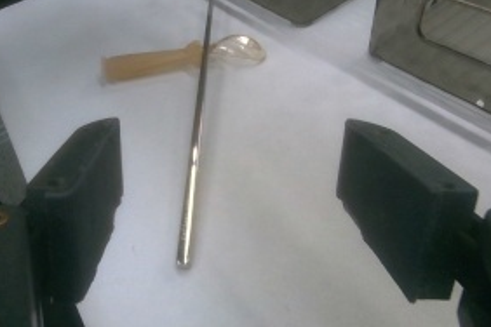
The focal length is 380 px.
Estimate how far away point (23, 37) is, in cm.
37.9
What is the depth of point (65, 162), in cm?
7.8
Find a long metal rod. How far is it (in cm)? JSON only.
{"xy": [187, 213], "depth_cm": 20.9}
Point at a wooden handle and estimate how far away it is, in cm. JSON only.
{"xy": [127, 66], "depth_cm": 30.0}
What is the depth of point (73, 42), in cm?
35.6
